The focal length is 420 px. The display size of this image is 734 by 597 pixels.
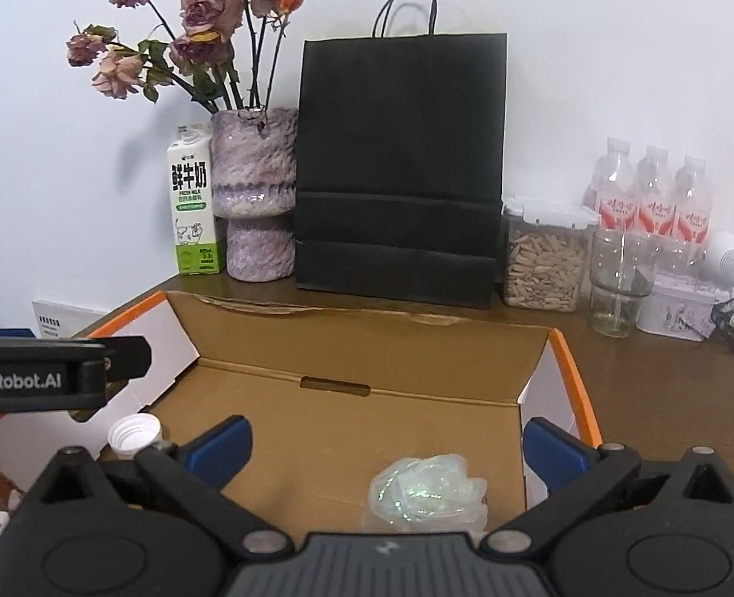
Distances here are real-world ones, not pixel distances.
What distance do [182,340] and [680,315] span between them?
1.797 feet

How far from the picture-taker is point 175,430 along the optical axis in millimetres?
279

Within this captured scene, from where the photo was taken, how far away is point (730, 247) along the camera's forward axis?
0.410 m

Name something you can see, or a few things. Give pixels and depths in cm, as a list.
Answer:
- box floor (361, 421): 29.5 cm
- cap (134, 435): 24.5 cm

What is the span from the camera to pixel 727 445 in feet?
0.748

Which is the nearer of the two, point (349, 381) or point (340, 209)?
point (349, 381)

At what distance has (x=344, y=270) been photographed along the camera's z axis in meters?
0.527

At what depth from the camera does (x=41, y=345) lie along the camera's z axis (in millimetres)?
109

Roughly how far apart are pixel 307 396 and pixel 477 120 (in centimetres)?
33.5

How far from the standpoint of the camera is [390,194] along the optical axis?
484mm

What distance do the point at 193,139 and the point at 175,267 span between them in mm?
293

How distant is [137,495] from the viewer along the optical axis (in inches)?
2.93

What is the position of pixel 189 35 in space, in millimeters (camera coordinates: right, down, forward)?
(-204, -299, 372)

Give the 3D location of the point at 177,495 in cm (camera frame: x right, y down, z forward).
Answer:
(-3.6, 3.6, 6.6)

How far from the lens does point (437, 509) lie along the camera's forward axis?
0.511 feet

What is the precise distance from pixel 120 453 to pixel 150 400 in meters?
0.068

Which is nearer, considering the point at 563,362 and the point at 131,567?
the point at 131,567

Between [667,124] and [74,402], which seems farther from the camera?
[667,124]
